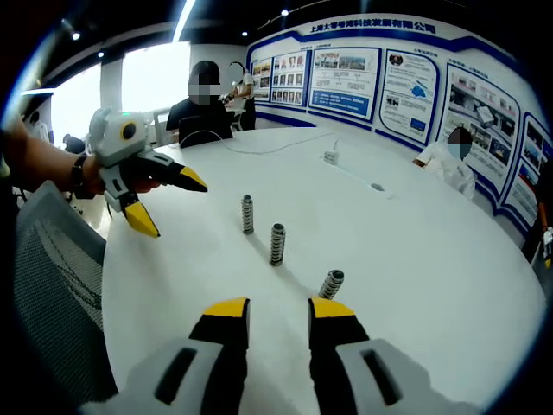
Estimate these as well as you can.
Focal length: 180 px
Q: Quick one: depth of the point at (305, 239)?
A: 258 millimeters.
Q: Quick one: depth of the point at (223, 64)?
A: 3254 millimeters.
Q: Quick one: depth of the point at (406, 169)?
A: 628 millimeters.
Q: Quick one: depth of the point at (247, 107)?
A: 2150 millimeters.
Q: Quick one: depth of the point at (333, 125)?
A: 2385 millimeters.
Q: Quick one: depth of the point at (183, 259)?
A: 208 millimeters.
